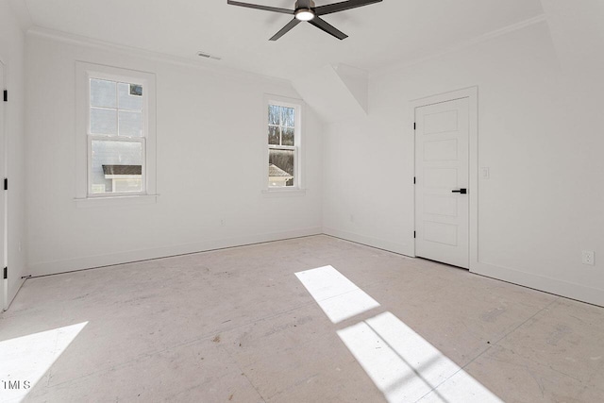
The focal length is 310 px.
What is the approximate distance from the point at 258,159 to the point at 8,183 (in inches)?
122

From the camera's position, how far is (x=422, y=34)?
3492 mm

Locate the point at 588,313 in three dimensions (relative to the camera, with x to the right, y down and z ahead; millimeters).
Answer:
(2405, 943, 2613)

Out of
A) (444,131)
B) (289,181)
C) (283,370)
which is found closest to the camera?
(283,370)

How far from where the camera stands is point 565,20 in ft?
8.18

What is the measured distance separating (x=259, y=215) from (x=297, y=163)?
4.08ft

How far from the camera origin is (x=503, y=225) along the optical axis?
135 inches

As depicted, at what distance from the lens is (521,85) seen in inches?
128

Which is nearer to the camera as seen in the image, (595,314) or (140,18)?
(595,314)

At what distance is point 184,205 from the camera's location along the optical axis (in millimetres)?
4512

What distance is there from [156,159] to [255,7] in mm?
2549

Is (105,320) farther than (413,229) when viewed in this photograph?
No

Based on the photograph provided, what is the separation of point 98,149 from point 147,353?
9.58 ft

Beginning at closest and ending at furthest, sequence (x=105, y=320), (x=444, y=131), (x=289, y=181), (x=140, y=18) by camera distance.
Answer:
(x=105, y=320) < (x=140, y=18) < (x=444, y=131) < (x=289, y=181)

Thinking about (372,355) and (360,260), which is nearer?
(372,355)

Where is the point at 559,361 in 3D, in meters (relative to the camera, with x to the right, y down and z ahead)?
(1.60, 1.00, 1.94)

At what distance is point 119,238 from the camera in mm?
4027

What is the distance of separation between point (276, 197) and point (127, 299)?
296 cm

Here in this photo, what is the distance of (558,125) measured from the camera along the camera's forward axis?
9.85 feet

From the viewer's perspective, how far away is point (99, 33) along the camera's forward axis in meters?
3.56

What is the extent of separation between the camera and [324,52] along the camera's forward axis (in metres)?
4.09

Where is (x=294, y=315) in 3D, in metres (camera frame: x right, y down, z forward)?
(-0.06, 0.95, 2.58)

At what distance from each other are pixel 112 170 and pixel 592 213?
207 inches
